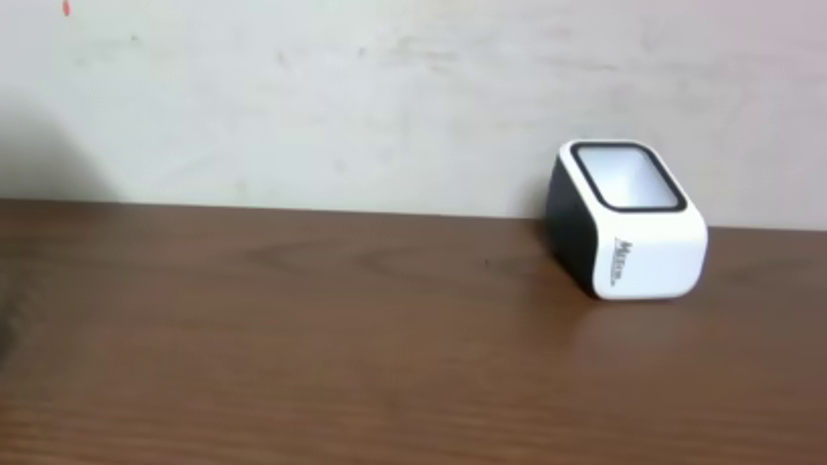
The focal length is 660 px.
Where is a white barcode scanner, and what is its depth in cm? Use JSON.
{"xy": [623, 221], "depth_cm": 46.6}
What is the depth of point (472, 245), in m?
0.556
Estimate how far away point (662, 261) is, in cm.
48.0
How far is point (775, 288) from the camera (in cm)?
51.4
